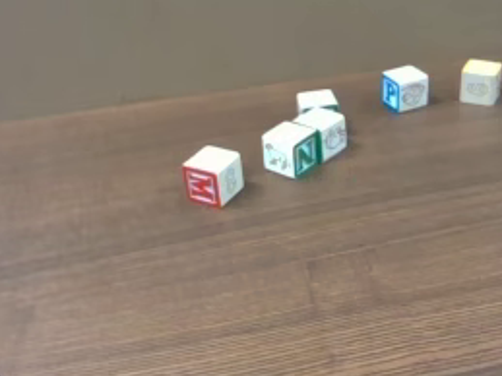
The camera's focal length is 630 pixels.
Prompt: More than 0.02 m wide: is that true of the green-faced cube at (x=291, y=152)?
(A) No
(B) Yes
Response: (B)

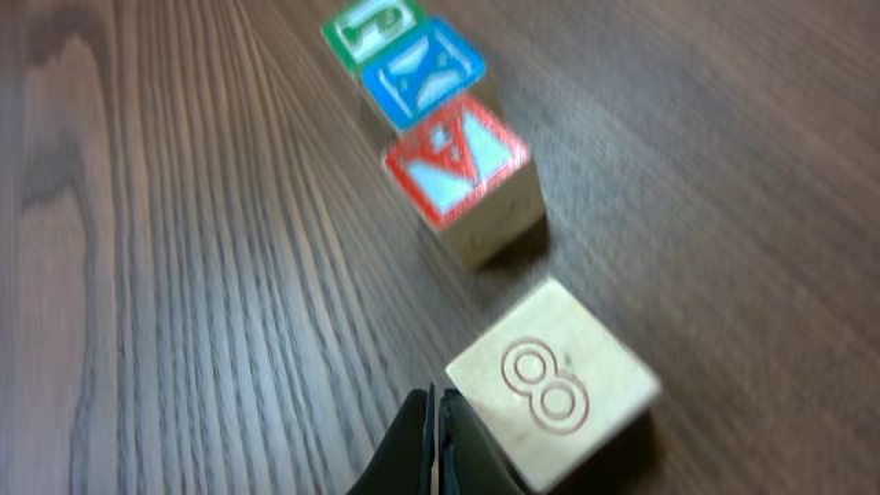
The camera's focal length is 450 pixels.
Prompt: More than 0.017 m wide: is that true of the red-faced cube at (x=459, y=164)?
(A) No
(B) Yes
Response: (B)

